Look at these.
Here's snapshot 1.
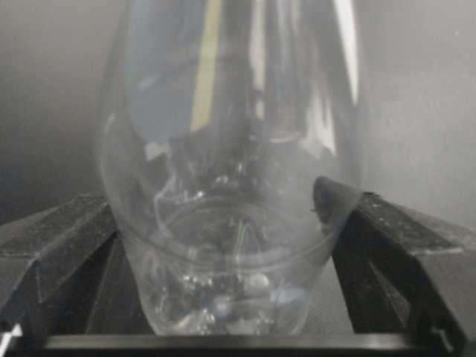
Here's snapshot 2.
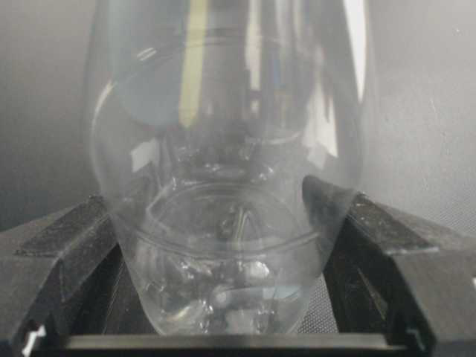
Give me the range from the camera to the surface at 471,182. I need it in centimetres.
Roughly 19.3 centimeters

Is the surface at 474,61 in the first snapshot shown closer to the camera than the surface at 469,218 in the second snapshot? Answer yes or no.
No

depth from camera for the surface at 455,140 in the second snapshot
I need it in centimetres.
Roughly 20.2 centimeters

